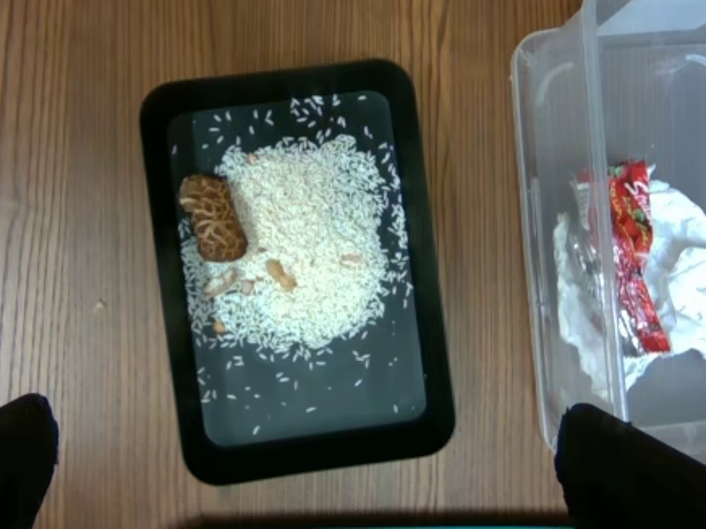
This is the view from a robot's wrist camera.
<question>Right or left: which way to slide the gripper toward the black tray @ (431,431)?
A: left
B: right</question>
<answer>B</answer>
